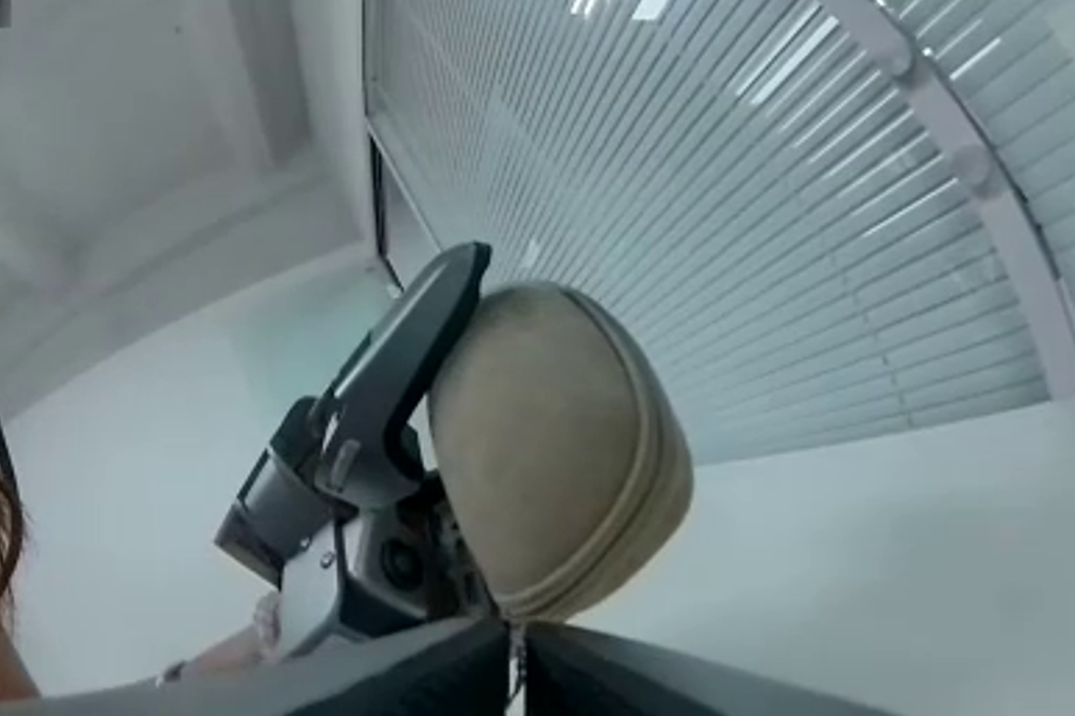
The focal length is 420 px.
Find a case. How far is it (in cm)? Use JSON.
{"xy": [558, 441], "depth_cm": 11.1}
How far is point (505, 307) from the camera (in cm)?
14.2
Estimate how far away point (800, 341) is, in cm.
43.0
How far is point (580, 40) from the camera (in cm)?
48.0
